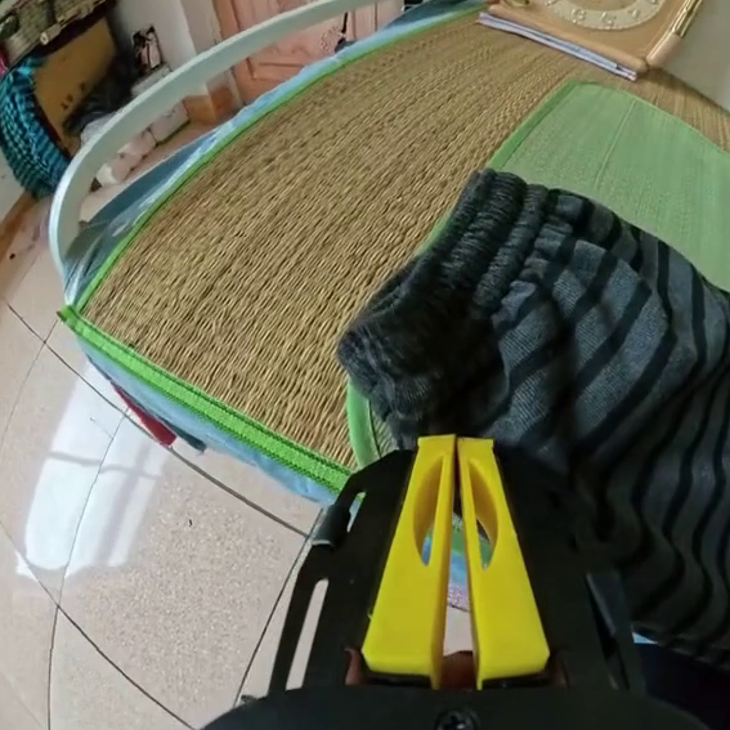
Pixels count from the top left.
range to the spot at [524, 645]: 48 mm
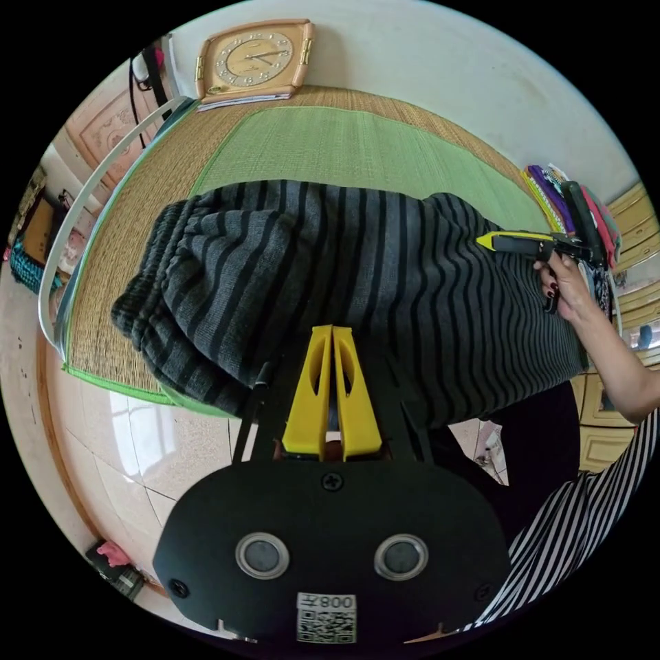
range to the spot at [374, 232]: 200 mm
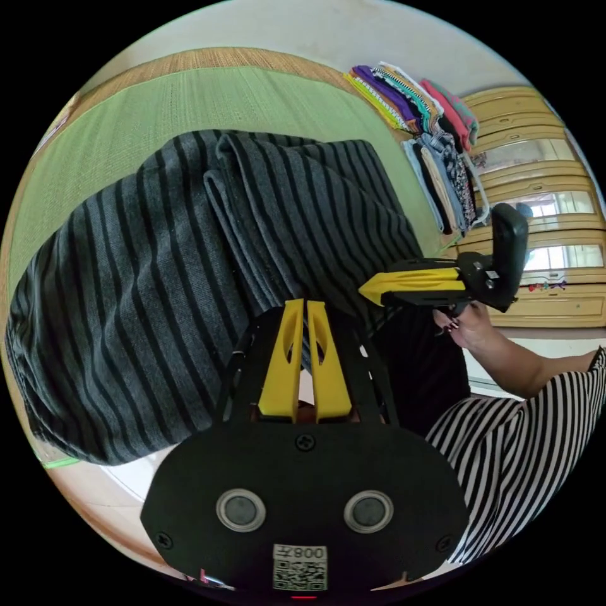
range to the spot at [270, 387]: 70 mm
